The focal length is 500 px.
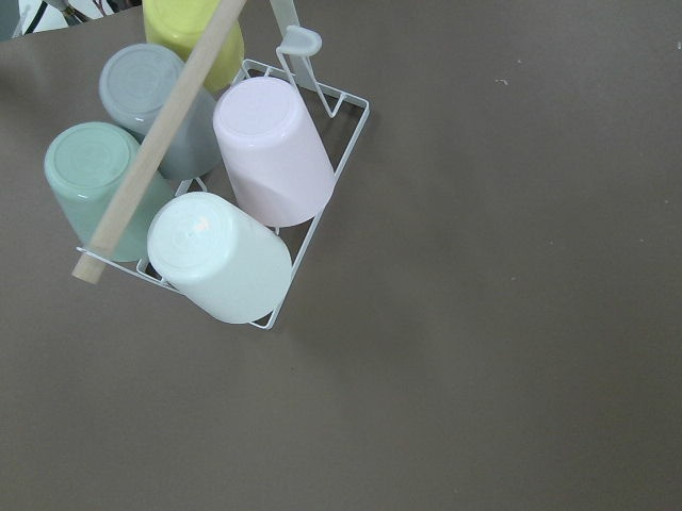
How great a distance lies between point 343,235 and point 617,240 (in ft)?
0.77

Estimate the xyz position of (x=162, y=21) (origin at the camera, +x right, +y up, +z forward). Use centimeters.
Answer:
(-11.7, 15.4, 32.2)

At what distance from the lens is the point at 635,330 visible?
15.93 inches

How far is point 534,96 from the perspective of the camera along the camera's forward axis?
18.05 inches

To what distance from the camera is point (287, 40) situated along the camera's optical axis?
1.024 feet

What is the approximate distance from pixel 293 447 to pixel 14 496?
244 millimetres

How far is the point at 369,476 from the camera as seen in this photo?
15.67 inches

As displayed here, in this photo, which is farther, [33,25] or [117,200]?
[33,25]

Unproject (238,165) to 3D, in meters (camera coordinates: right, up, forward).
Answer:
(-0.064, 0.058, 0.308)

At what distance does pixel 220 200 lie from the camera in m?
0.29

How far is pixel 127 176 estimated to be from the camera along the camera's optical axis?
282mm

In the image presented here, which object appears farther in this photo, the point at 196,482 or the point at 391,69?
the point at 391,69

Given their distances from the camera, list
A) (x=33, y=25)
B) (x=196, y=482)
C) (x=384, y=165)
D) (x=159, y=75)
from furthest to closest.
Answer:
(x=33, y=25) > (x=384, y=165) > (x=196, y=482) > (x=159, y=75)

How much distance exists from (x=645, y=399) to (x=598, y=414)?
0.04m

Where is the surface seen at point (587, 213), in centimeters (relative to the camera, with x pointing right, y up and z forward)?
(21.3, 3.9, 43.0)

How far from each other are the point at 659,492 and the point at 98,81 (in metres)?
0.62

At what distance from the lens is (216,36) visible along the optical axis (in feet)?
0.99

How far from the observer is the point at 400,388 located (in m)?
0.41

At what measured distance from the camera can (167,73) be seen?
0.31 meters

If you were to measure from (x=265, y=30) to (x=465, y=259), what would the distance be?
0.30 meters

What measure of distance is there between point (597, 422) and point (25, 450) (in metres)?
0.48

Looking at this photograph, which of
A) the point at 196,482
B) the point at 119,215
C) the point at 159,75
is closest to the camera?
the point at 119,215

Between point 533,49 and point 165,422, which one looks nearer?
point 165,422
